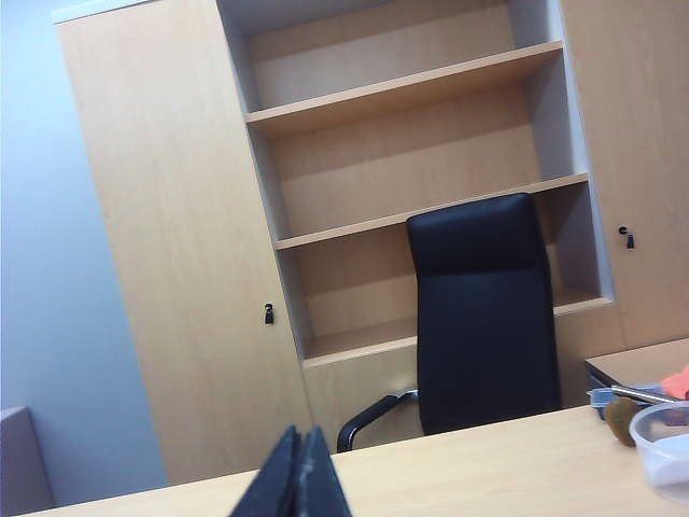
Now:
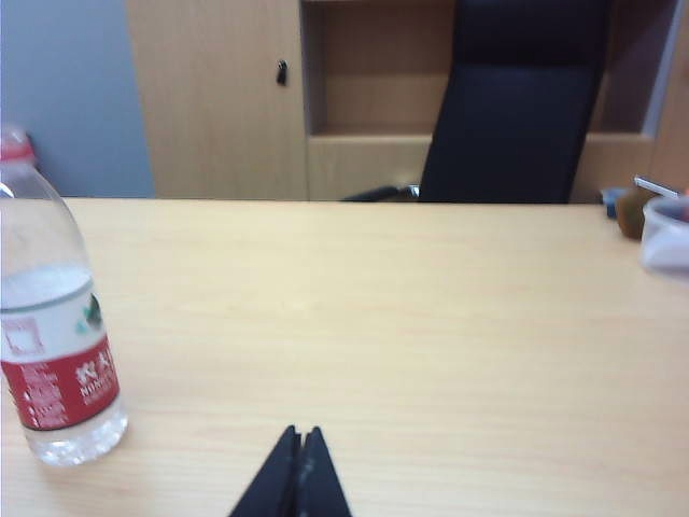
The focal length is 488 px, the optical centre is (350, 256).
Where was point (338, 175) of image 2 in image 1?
[337, 393]
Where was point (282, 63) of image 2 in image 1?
[268, 304]
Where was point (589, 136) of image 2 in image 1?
[556, 310]
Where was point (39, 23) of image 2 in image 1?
[36, 304]
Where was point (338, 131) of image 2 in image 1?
[328, 347]
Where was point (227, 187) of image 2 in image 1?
[231, 429]
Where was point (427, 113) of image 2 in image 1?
[406, 309]
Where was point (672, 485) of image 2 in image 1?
out of view
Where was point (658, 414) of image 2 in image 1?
out of view
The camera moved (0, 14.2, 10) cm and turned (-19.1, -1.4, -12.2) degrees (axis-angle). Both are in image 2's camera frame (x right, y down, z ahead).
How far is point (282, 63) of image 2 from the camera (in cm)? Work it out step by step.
Same point in image 1: (268, 304)
Lens distortion: small
Corrected for the turn = (268, 304) rotated by (19.1, 1.4, 12.2) degrees = (287, 122)
Parallax in y = 122 − 63 = 59 px
Pixels from centre = 122 − 256 = -134 px
Depth = (focal length × move down − pixels from centre × move ahead) ÷ parallax = (488 × 14.2 − (-134) × 10) ÷ 59 = (6929.6 − (-1340)) ÷ 59 = 8269.6 ÷ 59 = 140.2 cm
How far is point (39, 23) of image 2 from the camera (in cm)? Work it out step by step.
Same point in image 1: (36, 304)
Lens distortion: small
Corrected for the turn = (36, 304) rotated by (19.1, 1.4, 12.2) degrees = (53, 71)
Parallax in y = 71 − 23 = 48 px
Pixels from centre = 71 − 256 = -185 px
Depth = (focal length × move down − pixels from centre × move ahead) ÷ parallax = (488 × 14.2 − (-185) × 10) ÷ 48 = (6929.6 − (-1850)) ÷ 48 = 8779.6 ÷ 48 = 182.9 cm
